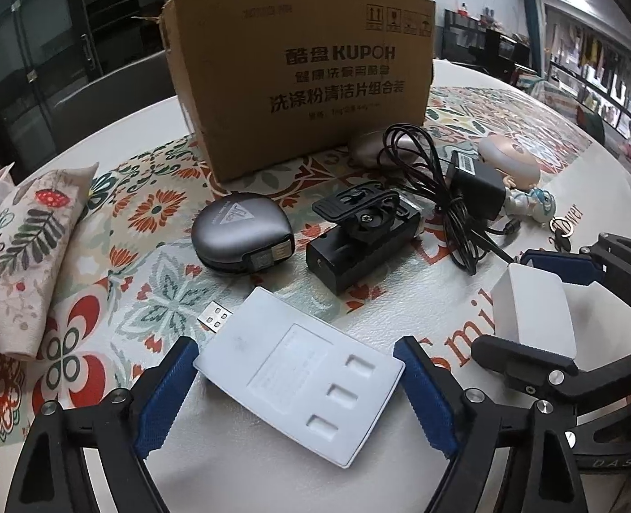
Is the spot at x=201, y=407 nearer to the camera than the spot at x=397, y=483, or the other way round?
The closer one is the spot at x=397, y=483.
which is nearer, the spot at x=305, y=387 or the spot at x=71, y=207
The spot at x=305, y=387, it seems.
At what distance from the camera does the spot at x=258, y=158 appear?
That's 197 millimeters.
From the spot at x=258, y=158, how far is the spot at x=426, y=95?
Looks like 184 millimeters.
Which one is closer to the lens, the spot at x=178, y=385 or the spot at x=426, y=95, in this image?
The spot at x=178, y=385.
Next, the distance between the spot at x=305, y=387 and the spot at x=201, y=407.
Best guess: 51 millimeters.
